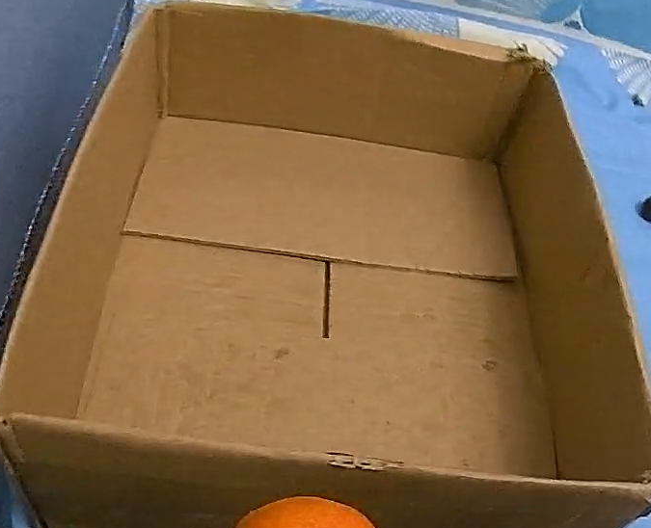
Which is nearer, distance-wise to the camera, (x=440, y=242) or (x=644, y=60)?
(x=440, y=242)

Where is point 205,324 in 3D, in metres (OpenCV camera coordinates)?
(-0.069, 0.034, 0.411)

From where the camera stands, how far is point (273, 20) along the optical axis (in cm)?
47.7

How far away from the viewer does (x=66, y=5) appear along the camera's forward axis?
1.596 feet

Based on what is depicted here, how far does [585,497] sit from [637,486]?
0.023 m

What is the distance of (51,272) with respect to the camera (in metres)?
0.312

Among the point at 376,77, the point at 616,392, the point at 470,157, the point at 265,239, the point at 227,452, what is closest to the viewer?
the point at 227,452

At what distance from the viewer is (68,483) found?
10.58 inches

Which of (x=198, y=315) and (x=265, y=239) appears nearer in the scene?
(x=198, y=315)

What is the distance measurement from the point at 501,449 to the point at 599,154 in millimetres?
364

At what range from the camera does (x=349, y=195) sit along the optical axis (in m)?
0.503

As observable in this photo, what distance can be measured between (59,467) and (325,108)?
0.346 metres

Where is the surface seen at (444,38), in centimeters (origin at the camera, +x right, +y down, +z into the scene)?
(8.3, -16.3, 49.0)

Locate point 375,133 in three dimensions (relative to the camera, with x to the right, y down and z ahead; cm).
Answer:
(3.8, -10.0, 54.0)

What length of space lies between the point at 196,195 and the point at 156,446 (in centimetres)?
25.9

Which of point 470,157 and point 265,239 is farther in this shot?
point 470,157

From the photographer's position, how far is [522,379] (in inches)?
16.33

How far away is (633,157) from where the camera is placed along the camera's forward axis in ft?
2.096

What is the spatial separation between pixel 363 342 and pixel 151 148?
0.213 meters

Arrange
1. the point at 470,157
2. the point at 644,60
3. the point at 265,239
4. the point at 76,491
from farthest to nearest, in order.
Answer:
the point at 644,60
the point at 470,157
the point at 265,239
the point at 76,491

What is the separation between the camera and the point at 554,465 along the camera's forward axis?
0.374m

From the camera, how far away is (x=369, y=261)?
0.463 meters

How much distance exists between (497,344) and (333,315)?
0.336ft
